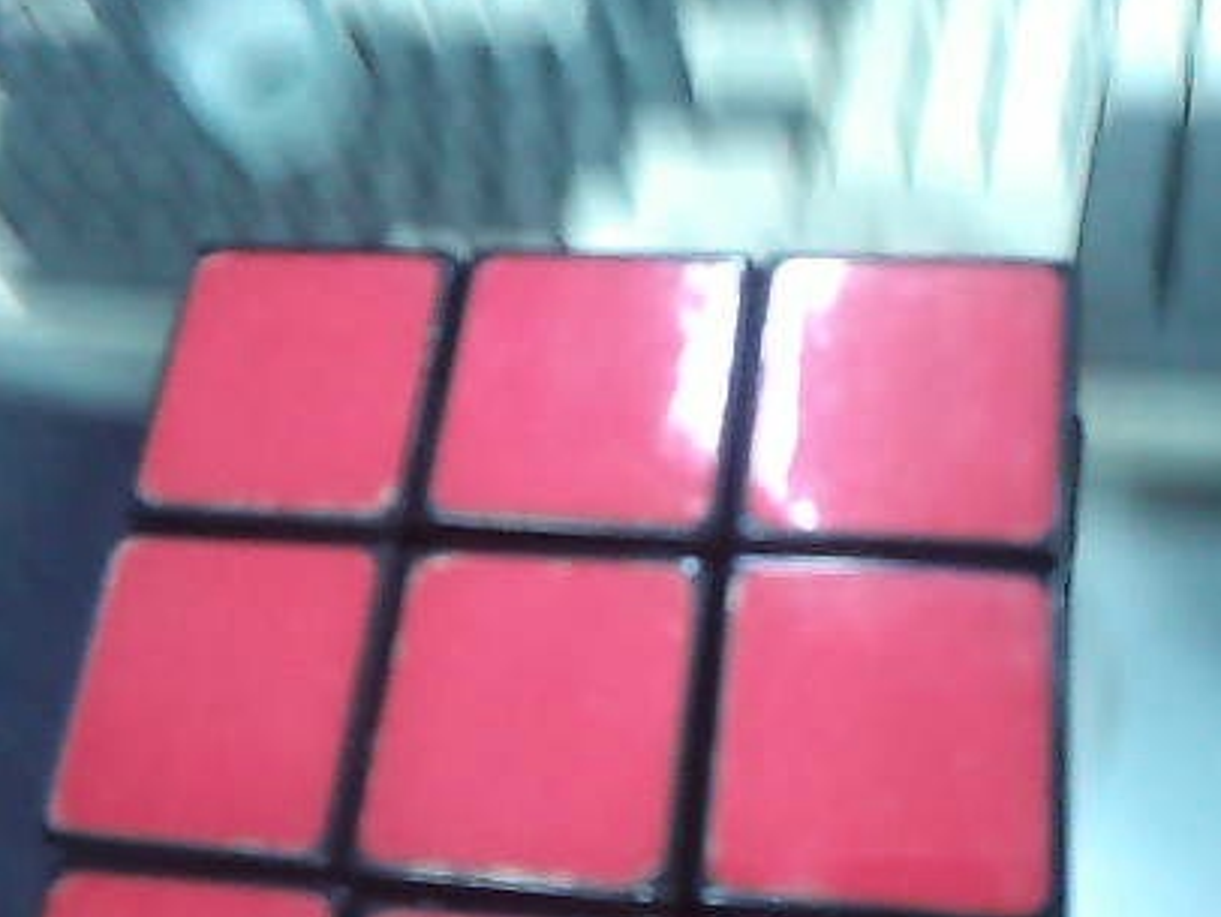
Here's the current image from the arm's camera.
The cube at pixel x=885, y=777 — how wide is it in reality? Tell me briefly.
I'd put it at 1.7 cm.
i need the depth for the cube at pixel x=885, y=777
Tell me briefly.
Maybe 6.8 cm.
